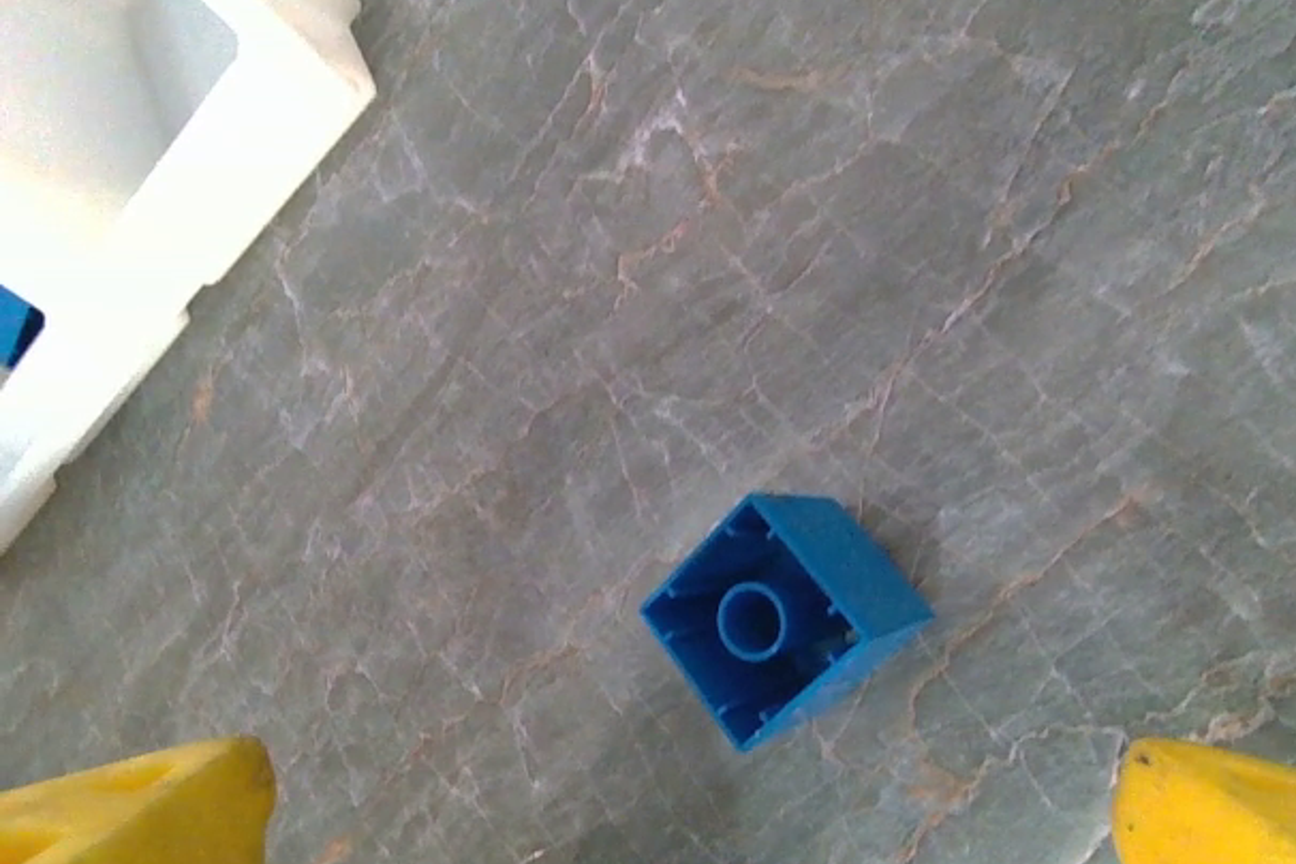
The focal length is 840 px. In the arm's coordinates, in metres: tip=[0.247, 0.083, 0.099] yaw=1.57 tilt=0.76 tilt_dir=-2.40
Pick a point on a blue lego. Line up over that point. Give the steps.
Blue lego: pixel (785, 606)
Where the gripper would land: (933, 671)
Gap right in the picture ≈ -0.013 m
Gap up in the picture ≈ 0.015 m
Picture right, in the arm's axes = (cos(yaw), sin(yaw)) = (cos(1.57), sin(1.57)) = (0.001, 1.000)
Picture up, in the arm's axes = (-sin(yaw), cos(yaw)) = (-1.000, 0.001)
Move = gap right × picture right + gap up × picture up = -0.013 × (0.001, 1.000) + 0.015 × (-1.000, 0.001) = (-0.015, -0.013) m
Target = tip + move = (0.247, 0.083) + (-0.015, -0.013) = (0.232, 0.070) m
Distance to move = √((-0.015)² + (-0.013)²) = 0.01985 m
Lined up already (within 0.02 m)? 0.01985 < 0.02, so yes
